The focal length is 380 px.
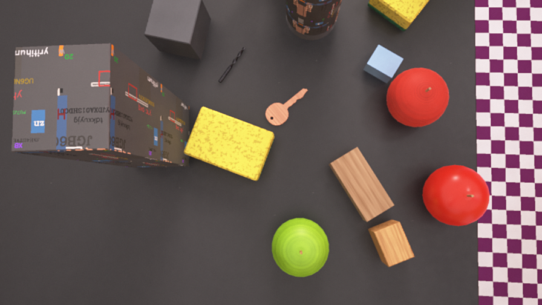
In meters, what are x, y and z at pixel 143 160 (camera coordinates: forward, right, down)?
(0.360, -0.120, 0.008)

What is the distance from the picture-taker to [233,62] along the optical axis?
469 millimetres

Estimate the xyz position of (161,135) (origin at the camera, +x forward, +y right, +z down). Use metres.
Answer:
(0.364, -0.105, -0.016)

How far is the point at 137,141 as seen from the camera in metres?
0.306

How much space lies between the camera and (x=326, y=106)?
0.462 metres

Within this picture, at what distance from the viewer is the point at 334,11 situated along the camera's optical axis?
0.410 meters

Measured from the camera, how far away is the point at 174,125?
407 millimetres

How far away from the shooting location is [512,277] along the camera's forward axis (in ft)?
4.331

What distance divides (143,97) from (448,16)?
374mm

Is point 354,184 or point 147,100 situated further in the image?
point 354,184

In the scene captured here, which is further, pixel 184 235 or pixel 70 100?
pixel 184 235

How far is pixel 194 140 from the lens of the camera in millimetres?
436

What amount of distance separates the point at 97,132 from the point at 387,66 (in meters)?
0.321

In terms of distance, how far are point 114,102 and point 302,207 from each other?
257 millimetres

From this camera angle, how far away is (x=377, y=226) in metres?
0.441

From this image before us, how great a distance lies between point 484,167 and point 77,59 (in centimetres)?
142.0

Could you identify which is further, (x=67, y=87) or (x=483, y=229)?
(x=483, y=229)

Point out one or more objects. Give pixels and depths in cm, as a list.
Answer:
- sponge [229,143]: 43.3 cm
- key [282,109]: 46.1 cm
- cube [178,26]: 42.4 cm
